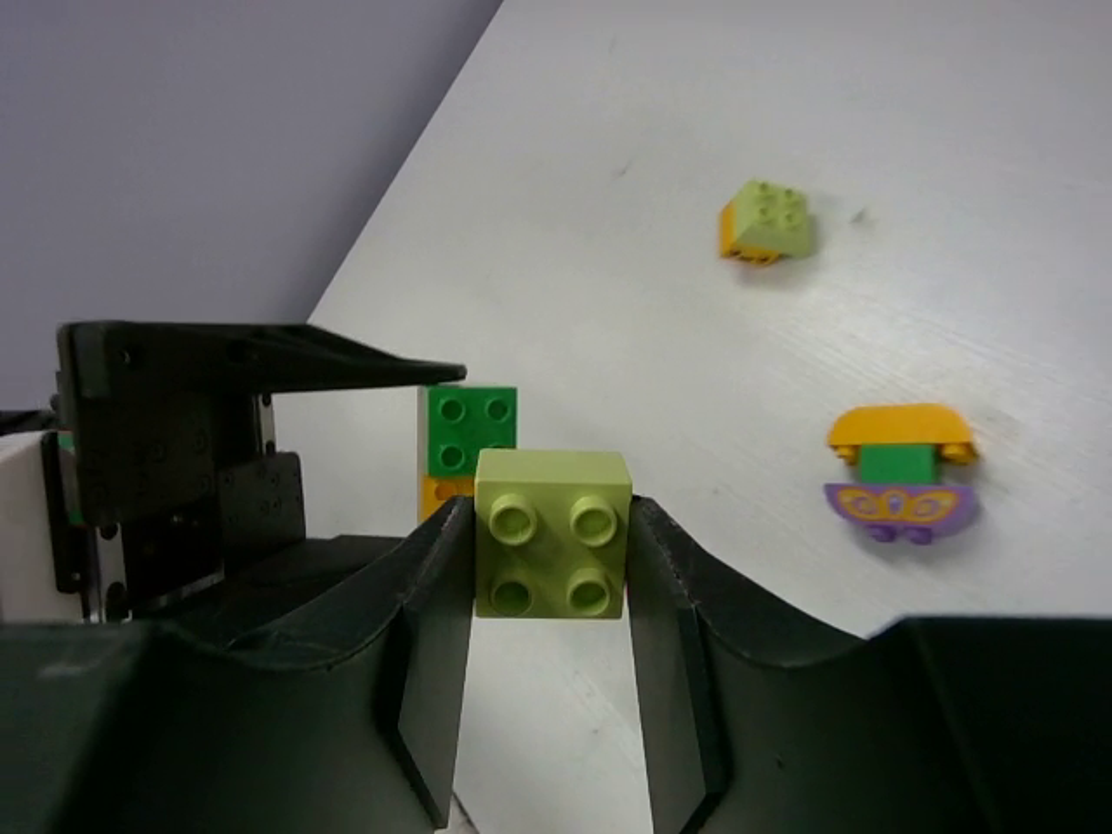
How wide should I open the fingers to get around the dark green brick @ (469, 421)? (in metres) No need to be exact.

0.03 m, roughly.

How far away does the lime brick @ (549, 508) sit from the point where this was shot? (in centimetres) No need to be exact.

Approximately 14 cm.

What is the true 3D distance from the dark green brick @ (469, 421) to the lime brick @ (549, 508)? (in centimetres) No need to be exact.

Roughly 10 cm in a straight line.

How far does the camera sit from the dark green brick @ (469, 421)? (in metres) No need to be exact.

About 0.24 m.

